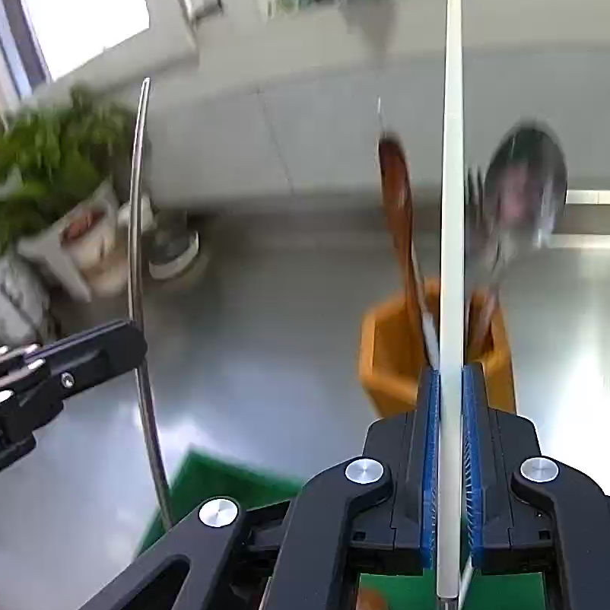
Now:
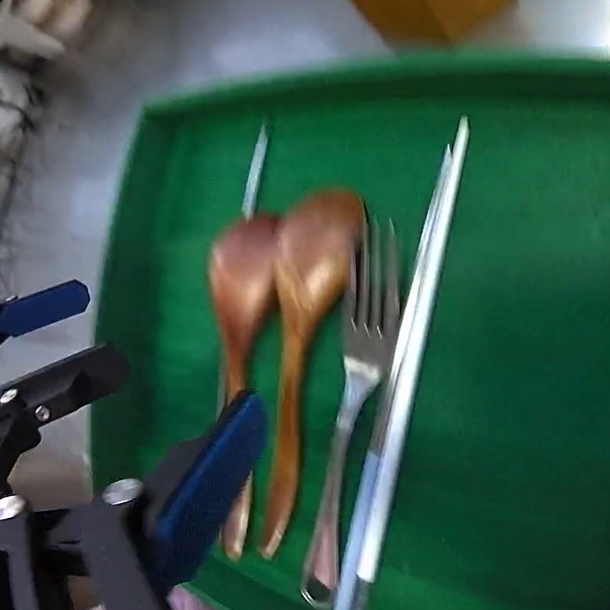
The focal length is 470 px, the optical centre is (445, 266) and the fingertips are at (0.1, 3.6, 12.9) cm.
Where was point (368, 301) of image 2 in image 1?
out of view
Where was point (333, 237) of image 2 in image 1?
out of view
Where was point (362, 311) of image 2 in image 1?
out of view
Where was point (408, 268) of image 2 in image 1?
out of view
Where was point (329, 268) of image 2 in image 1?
out of view
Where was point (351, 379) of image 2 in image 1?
out of view
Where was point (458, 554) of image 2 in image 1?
out of view
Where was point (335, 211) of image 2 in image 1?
[367, 604]
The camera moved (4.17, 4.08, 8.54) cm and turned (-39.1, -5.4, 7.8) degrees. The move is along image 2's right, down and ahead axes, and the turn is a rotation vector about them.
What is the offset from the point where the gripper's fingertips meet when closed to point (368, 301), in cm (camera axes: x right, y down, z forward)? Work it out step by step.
In image 1: out of view, so can't triangulate
Depth by eye ≈ 18.9 cm
Right of the camera = (x - centre x) × depth / focal length = (368 - 445) × 18.9 / 470 = -3.1 cm
Down from the camera = (y - centre y) × depth / focal length = (301 - 266) × 18.9 / 470 = 1.4 cm
From the fingertips = (right, down, depth) - fingertips = (-3.1, 1.4, 18.9) - (0.1, 3.6, 12.9) = (-3.2, -2.2, 6.0) cm
Between the fingers? no
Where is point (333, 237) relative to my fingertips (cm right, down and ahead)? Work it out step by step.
In image 1: out of view, so can't triangulate
Depth by eye ≈ 18.9 cm
Right of the camera = (x - centre x) × depth / focal length = (333 - 445) × 18.9 / 470 = -4.5 cm
Down from the camera = (y - centre y) × depth / focal length = (237 - 266) × 18.9 / 470 = -1.2 cm
From the fingertips = (right, down, depth) - fingertips = (-4.5, -1.2, 18.9) - (0.1, 3.6, 12.9) = (-4.6, -4.8, 6.0) cm
Between the fingers? no
